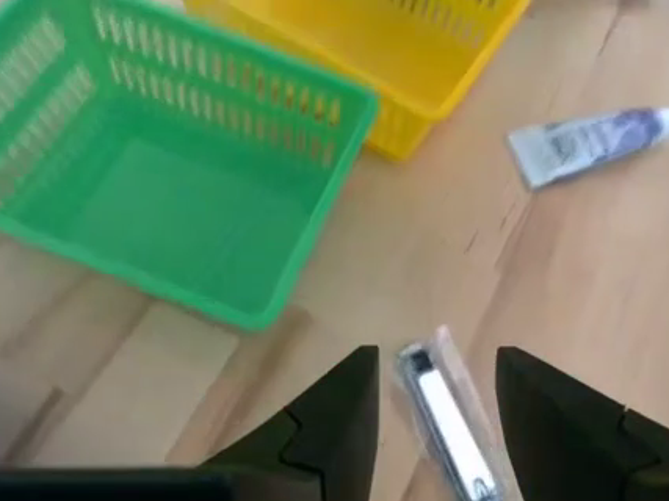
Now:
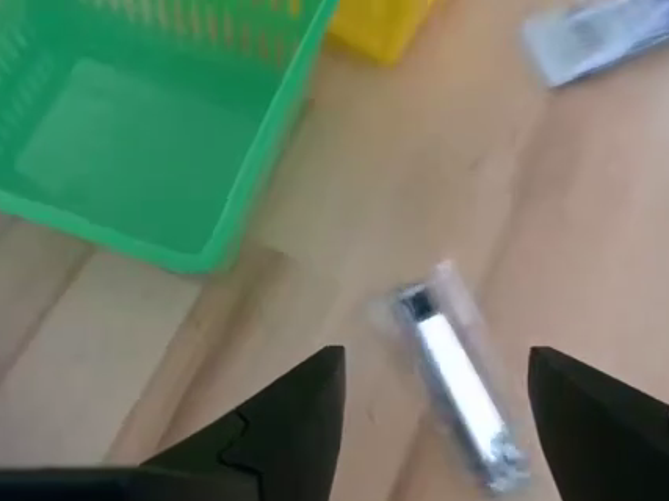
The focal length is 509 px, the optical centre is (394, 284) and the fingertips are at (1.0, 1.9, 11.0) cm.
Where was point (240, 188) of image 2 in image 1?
[294, 266]
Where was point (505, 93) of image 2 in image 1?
[494, 190]
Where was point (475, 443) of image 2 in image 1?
[461, 481]
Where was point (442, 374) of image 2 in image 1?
[436, 422]
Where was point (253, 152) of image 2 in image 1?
[305, 239]
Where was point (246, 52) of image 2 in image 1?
[287, 149]
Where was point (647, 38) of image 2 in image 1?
[607, 153]
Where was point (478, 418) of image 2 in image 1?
[464, 461]
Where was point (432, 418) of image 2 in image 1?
[427, 457]
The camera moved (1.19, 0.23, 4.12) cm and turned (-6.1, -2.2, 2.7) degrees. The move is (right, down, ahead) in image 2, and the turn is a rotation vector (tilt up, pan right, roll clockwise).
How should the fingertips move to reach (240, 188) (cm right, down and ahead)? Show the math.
Same point in image 1: (294, 266)
Lens distortion: small
With the camera's turn undone = (294, 266) rotated by (6.1, 2.2, -2.7) degrees = (311, 216)
Parallax in x = 311 - 240 = 71 px
Pixels from centre = 311 - 394 = -83 px
Depth = (focal length × move right - pixels from centre × move ahead) / parallax = (509 × 1.19 - (-83) × 4.12) / 71 = (605.71 - (-341.96)) / 71 = 947.67 / 71 = 13.3 cm
Right of the camera = (x - centre x) × depth / focal length = (240 - 394) × 13.3 / 509 = -4.0 cm
Down from the camera = (y - centre y) × depth / focal length = (188 - 284) × 13.3 / 509 = -2.5 cm
From the fingertips = (right, down, depth) - fingertips = (-4.0, -2.5, 13.3) - (1.0, 1.9, 11.0) = (-5.0, -4.4, 2.3) cm
Between the fingers? no
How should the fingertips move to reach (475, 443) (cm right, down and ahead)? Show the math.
Same point in image 1: (461, 481)
Lens distortion: small
With the camera's turn undone = (461, 481) rotated by (6.1, 2.2, -2.7) degrees = (486, 418)
Parallax in y = 418 - 443 = -25 px
Pixels from centre = 418 - 284 = 134 px
Depth = (focal length × move down - pixels from centre × move ahead) / parallax = (509 × 0.23 - 134 × 4.12) / (-25) = (117.07 - 552.08) / (-25) = -435.01 / (-25) = 17.4 cm
Right of the camera = (x - centre x) × depth / focal length = (475 - 394) × 17.4 / 509 = 2.8 cm
Down from the camera = (y - centre y) × depth / focal length = (443 - 284) × 17.4 / 509 = 5.4 cm
From the fingertips = (right, down, depth) - fingertips = (2.8, 5.4, 17.4) - (1.0, 1.9, 11.0) = (1.8, 3.5, 6.4) cm
Between the fingers? no
